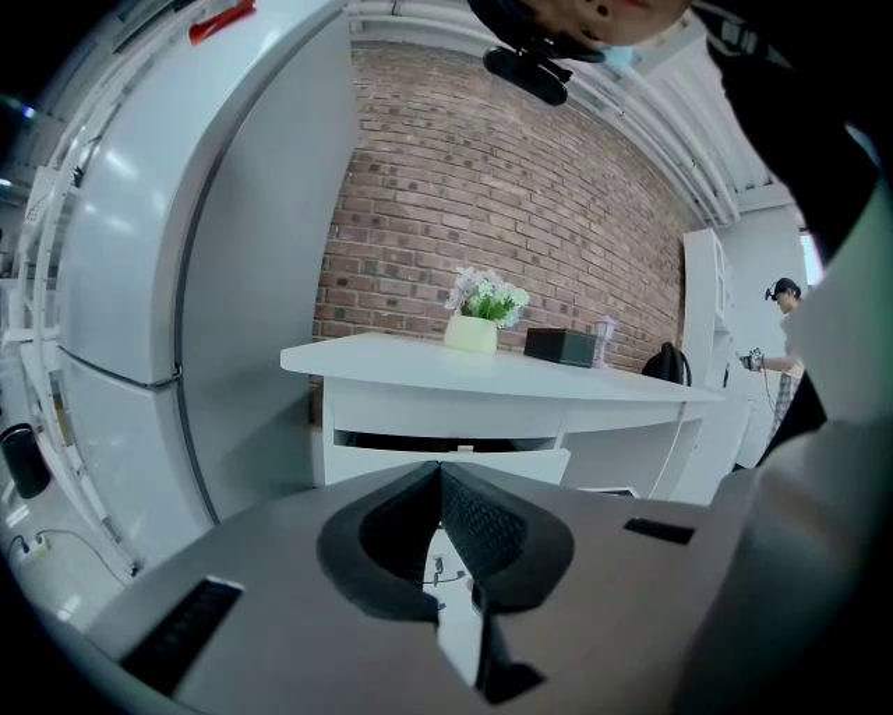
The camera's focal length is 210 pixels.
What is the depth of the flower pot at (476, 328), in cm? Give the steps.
Actual size ≈ 11.9 cm
Opposite edges: (446, 329), (497, 339)
Size in the image = √((497 − 446)² + (339 − 329)²) = 52 px
Distance = focal length × actual size ÷ size in the image = 210 × 11.9 ÷ 52 = 48.1 cm
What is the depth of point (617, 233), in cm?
90.1
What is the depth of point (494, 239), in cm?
76.9
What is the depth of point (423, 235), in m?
0.714
